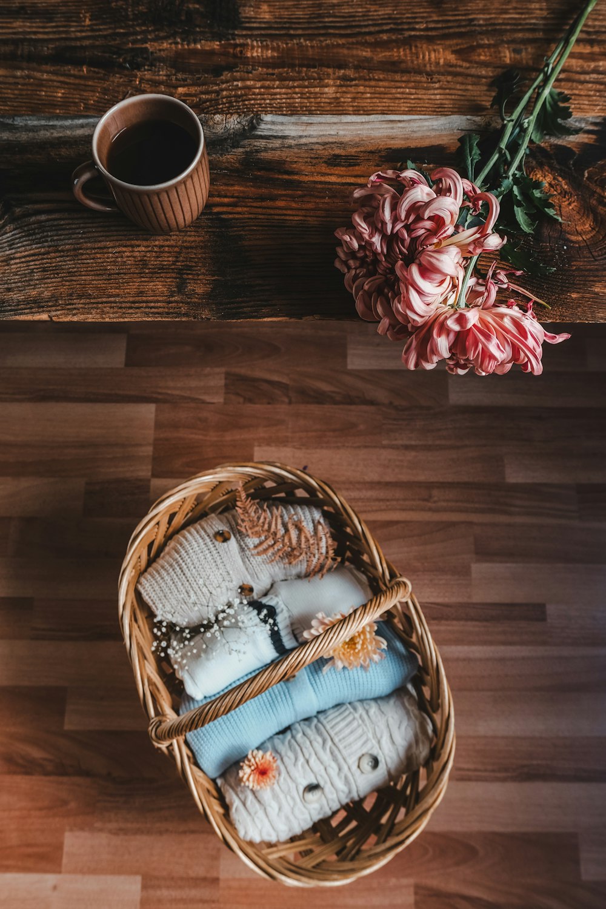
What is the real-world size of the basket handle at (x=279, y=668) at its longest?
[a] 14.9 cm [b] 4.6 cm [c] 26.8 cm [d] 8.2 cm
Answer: c
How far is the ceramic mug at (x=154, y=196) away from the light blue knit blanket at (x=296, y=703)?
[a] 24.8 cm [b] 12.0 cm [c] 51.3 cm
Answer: c
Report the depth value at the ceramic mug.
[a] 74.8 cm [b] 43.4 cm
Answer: a
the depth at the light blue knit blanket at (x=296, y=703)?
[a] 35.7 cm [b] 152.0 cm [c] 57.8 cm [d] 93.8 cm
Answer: d
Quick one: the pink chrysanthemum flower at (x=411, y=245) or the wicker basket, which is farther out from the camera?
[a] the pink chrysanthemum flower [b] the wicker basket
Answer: b
